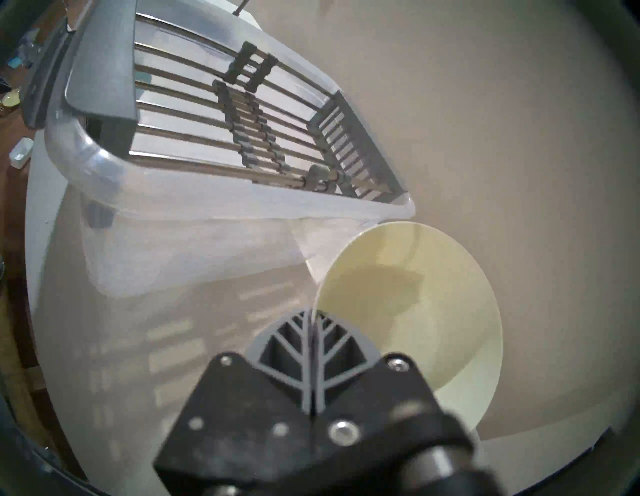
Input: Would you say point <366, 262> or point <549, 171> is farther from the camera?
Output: point <549, 171>
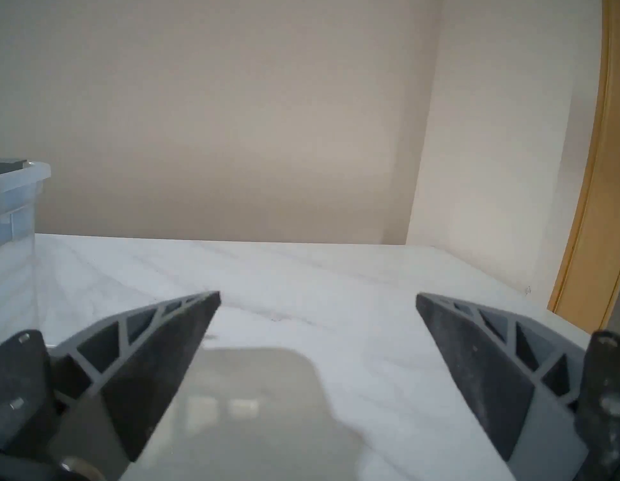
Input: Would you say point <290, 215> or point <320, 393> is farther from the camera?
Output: point <290, 215>
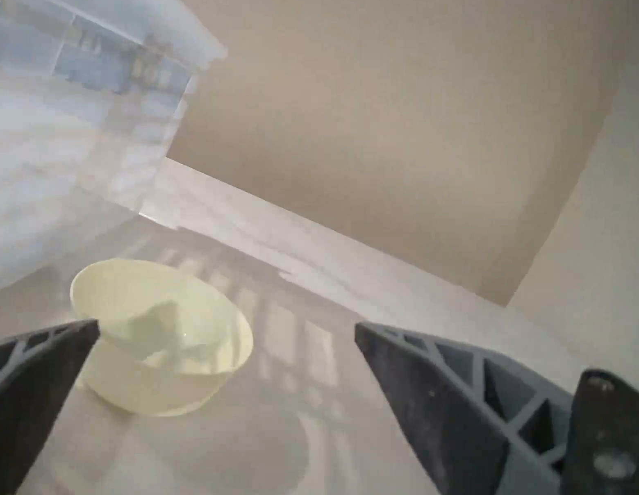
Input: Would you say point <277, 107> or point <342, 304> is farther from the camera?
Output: point <277, 107>
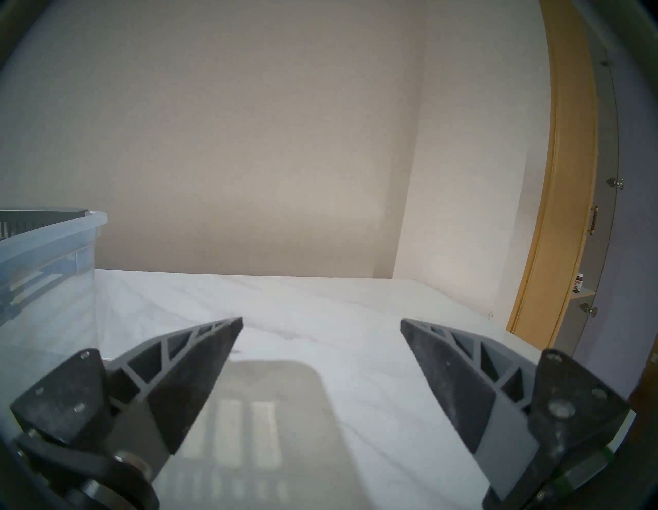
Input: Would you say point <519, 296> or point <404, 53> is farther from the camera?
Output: point <404, 53>
